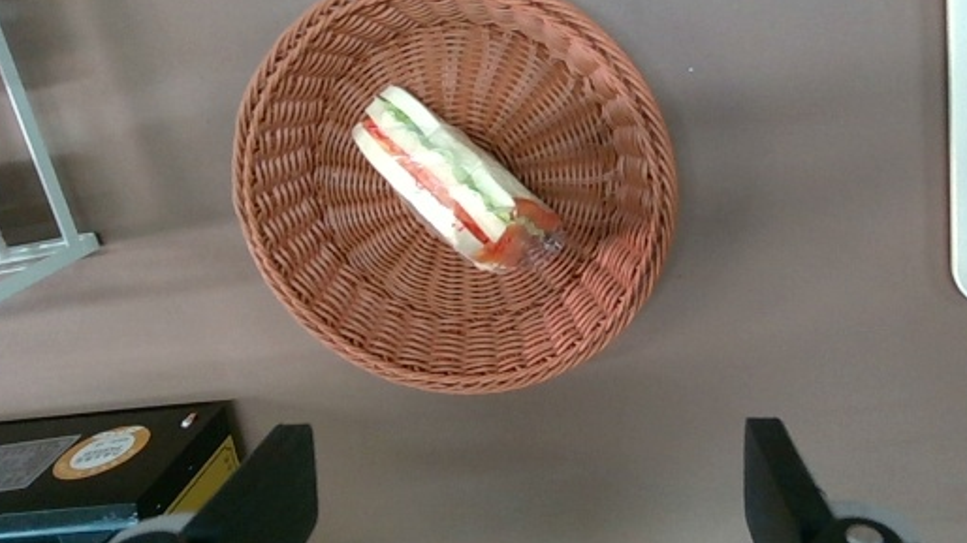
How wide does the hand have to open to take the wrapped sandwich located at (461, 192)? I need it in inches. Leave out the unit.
2.0

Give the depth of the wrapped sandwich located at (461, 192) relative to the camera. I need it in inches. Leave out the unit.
16.7

